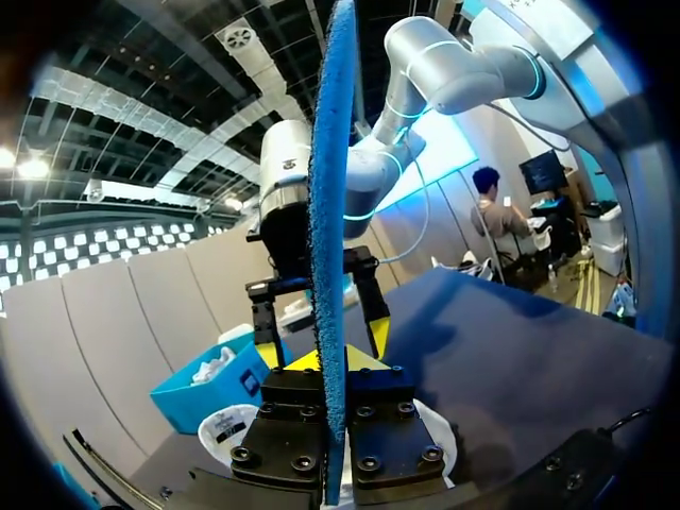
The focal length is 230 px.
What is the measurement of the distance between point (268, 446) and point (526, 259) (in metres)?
2.160

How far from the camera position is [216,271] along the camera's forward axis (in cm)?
233.1

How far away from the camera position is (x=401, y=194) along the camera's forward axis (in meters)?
1.808

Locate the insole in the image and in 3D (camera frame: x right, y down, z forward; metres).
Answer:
(333, 213), at (-0.001, -0.011, 0.050)

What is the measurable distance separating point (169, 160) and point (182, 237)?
9.317ft

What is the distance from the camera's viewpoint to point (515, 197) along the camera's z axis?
175.7 cm

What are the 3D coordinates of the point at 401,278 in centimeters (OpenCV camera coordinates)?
(64.5, 19.1, 224.5)

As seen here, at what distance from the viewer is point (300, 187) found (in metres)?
0.180

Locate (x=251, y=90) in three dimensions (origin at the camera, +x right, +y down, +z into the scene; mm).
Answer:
(-2134, -4160, 4055)

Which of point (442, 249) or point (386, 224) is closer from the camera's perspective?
point (442, 249)

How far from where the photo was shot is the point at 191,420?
1.133 feet

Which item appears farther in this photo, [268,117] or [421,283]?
[268,117]

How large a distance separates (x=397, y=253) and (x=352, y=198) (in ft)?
6.391

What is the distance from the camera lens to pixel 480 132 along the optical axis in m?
1.732

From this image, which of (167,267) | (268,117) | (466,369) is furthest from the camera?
(268,117)

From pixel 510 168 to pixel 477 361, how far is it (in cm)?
244.9

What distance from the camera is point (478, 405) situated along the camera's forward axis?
20.0cm

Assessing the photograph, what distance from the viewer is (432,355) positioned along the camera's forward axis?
0.369 m
